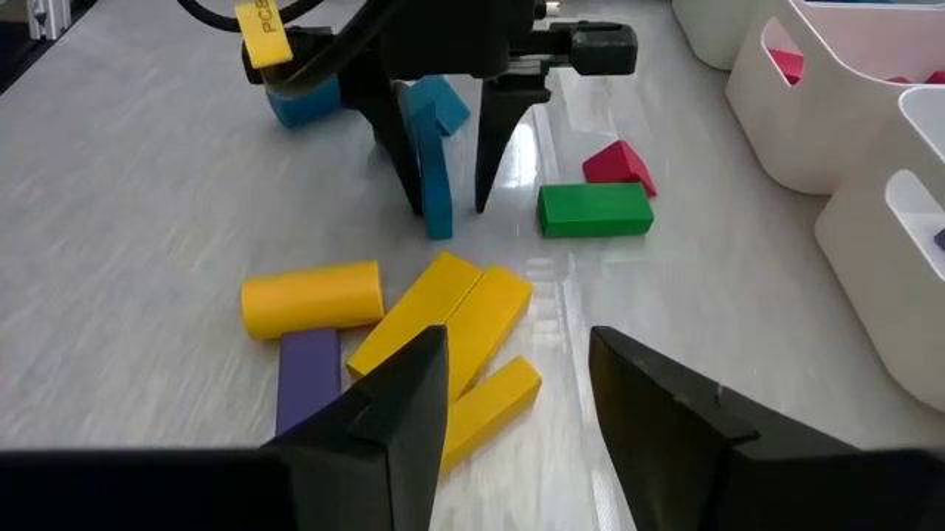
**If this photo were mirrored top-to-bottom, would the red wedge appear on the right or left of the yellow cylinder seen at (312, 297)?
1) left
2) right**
2)

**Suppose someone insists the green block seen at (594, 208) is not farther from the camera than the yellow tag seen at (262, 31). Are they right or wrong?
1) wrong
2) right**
1)

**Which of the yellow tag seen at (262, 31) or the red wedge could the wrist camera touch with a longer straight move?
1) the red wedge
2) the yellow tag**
1)

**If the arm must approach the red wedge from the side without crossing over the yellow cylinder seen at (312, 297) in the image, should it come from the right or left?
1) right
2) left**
1)

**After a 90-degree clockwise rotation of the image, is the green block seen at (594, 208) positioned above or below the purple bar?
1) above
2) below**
2)

